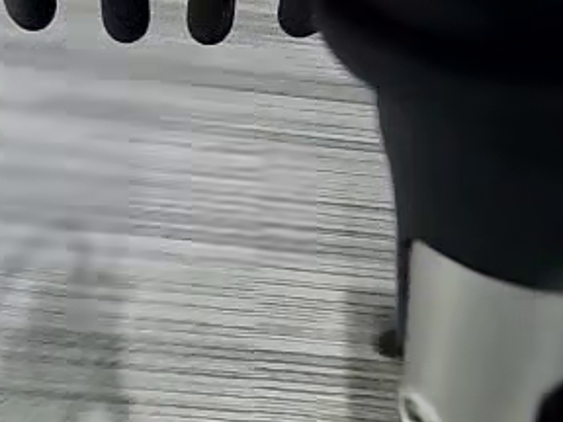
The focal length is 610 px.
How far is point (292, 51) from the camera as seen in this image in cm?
66.1

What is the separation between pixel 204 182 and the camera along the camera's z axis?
23.71 inches

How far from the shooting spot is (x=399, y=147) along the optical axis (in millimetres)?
74

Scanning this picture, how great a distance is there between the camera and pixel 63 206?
1.864 ft

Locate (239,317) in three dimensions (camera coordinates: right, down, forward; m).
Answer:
(-0.040, 0.099, 0.577)

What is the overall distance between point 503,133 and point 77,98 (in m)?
0.592

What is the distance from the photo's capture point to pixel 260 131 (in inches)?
24.77

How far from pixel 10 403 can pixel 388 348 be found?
13.49 inches

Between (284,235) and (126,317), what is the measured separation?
17.0 cm

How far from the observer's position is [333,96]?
65.6cm

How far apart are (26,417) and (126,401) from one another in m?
0.085

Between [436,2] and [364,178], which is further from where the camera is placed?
[364,178]

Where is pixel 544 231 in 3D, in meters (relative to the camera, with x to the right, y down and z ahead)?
(0.027, 0.002, 0.068)

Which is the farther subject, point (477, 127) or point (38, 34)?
point (38, 34)

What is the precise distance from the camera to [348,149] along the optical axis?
64.5 centimetres

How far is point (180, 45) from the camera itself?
636 mm

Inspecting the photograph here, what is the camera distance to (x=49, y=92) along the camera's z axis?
0.593 meters

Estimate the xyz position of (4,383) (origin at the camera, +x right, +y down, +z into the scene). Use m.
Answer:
(-0.241, 0.151, 0.521)

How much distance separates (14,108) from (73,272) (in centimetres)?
18.0

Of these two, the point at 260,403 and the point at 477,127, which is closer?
the point at 477,127

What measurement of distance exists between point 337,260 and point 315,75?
0.202 m
